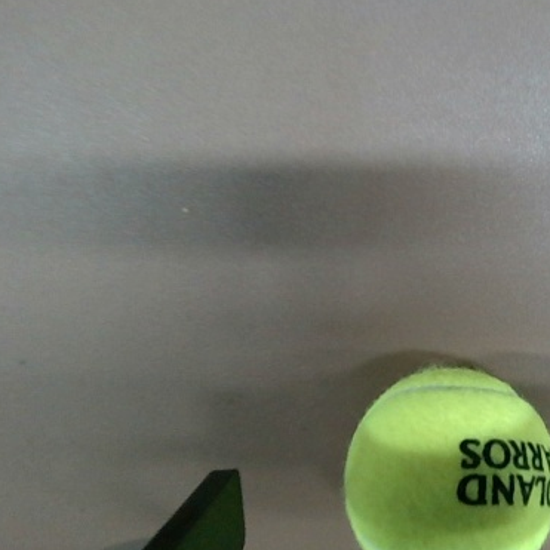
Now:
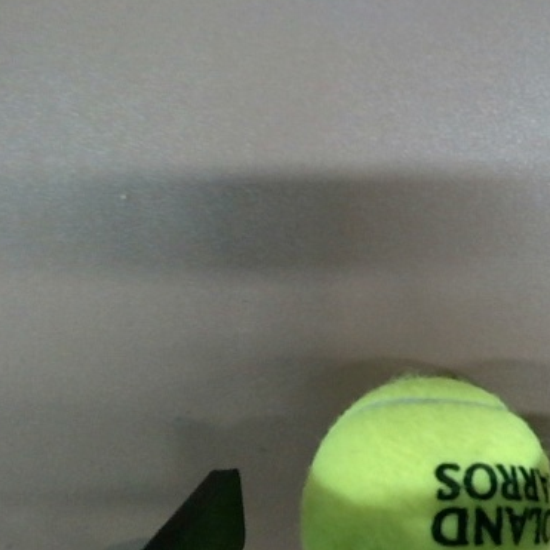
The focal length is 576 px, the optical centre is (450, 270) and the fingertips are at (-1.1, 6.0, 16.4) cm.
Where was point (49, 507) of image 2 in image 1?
[97, 465]
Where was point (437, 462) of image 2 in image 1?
[461, 438]
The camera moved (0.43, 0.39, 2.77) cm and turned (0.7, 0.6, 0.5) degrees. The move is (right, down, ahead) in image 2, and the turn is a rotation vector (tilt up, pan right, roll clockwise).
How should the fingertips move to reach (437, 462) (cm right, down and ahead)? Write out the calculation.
In image 1: (461, 438)
Lens distortion: small
Corrected for the turn = (461, 438) rotated by (-0.7, -0.6, -0.5) degrees = (456, 446)
Disparity in x = 456 − 437 = 19 px
Pixels from centre = 456 − 450 = 6 px
Depth = (focal length × move right − pixels from centre × move ahead) ÷ disparity = (576 × 0.43 − 6 × 2.77) ÷ 19 = (247.68 − 16.62) ÷ 19 = 231.06 ÷ 19 = 12.2 cm
Right of the camera = (x − centre x) × depth ÷ focal length = (437 − 450) × 12.2 ÷ 576 = -0.3 cm
Down from the camera = (y − centre y) × depth ÷ focal length = (462 − 270) × 12.2 ÷ 576 = 4.1 cm
From the fingertips = (right, down, depth) − fingertips = (-0.3, 4.1, 12.2) − (-1.1, 6.0, 16.4) = (0.8, -1.9, -4.2) cm
Between the fingers? no
